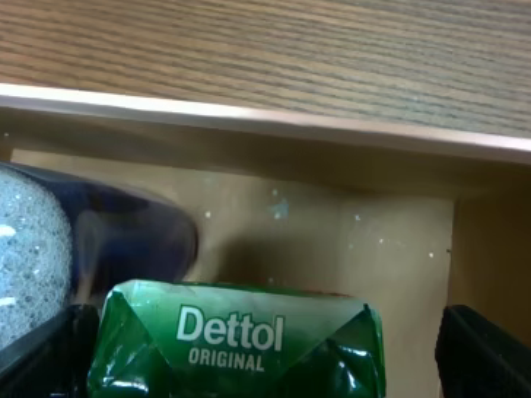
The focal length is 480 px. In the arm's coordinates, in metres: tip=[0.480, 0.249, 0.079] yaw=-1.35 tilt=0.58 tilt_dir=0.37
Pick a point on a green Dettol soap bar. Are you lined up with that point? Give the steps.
Green Dettol soap bar: at (218, 353)
Going straight down, the gripper lands at: (260, 335)
Gap right in the picture ~ -0.005 m
Gap up in the picture ~ 0.000 m
Picture right, in the arm's axes = (cos(yaw), sin(yaw)) = (cos(-1.35), sin(-1.35)) = (0.219, -0.976)
Picture up, in the arm's axes = (-sin(yaw), cos(yaw)) = (0.976, 0.219)
Move = gap right * picture right + gap up * picture up = -0.005 * (0.219, -0.976) + 0.000 * (0.976, 0.219) = (-0.001, 0.005) m
New position = tip + move = (0.480, 0.249) + (-0.001, 0.005) = (0.479, 0.254) m
Distance to move = sqrt((-0.001)**2 + 0.005**2) = 0.005 m
Lined up (within 0.02 m)? 0.005 < 0.02, so yes
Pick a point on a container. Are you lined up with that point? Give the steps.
Container: at (416, 219)
Going straight down, the gripper lands at: (260, 335)
Gap right in the picture ~ 0.051 m
Gap up in the picture ~ 0.025 m
Picture right, in the arm's axes = (cos(yaw), sin(yaw)) = (cos(-1.35), sin(-1.35)) = (0.219, -0.976)
Picture up, in the arm's axes = (-sin(yaw), cos(yaw)) = (0.976, 0.219)
Move = gap right * picture right + gap up * picture up = 0.051 * (0.219, -0.976) + 0.025 * (0.976, 0.219) = (0.036, -0.044) m
New position = tip + move = (0.480, 0.249) + (0.036, -0.044) = (0.516, 0.205) m
Distance to move = sqrt(0.036**2 + (-0.044)**2) = 0.057 m
Lined up (within 0.02 m)? 0.057 >= 0.02, so no
